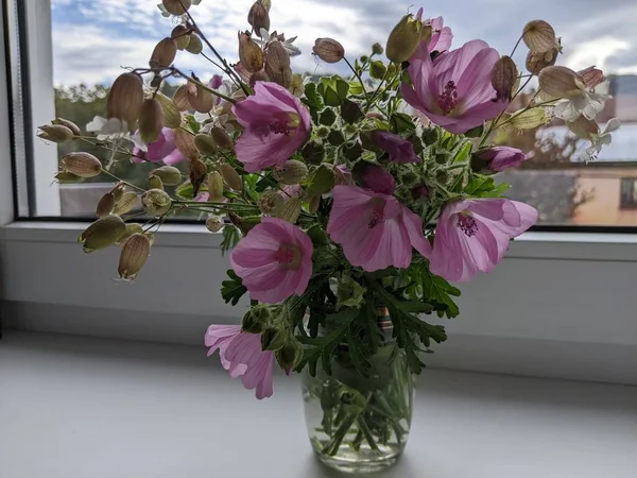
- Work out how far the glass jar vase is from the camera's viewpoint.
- 533 mm
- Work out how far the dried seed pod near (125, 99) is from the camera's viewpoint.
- 404 mm
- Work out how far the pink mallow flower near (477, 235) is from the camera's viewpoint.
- 457 mm
